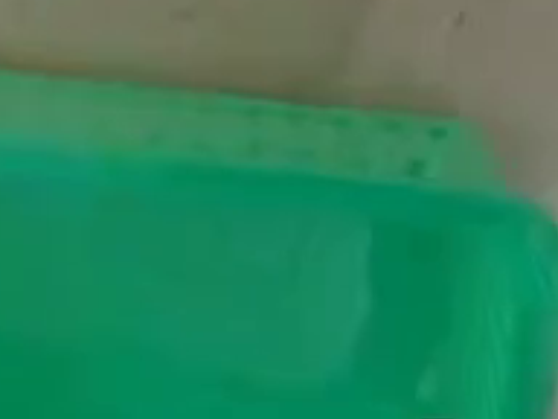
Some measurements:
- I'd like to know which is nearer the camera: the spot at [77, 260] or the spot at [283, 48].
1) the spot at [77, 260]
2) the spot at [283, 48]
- 2
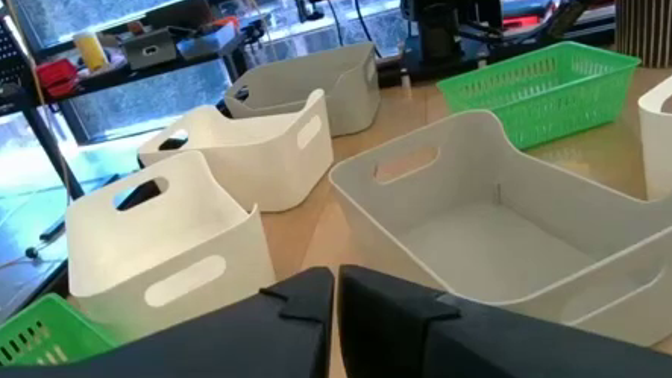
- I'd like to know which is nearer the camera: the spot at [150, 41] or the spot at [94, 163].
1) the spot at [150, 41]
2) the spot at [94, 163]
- 1
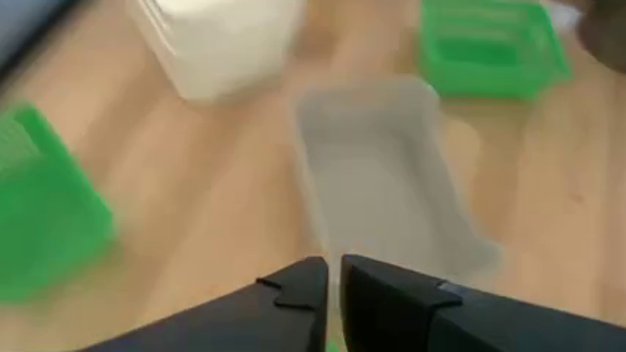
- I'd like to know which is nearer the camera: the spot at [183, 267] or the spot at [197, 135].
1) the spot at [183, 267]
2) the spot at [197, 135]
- 1
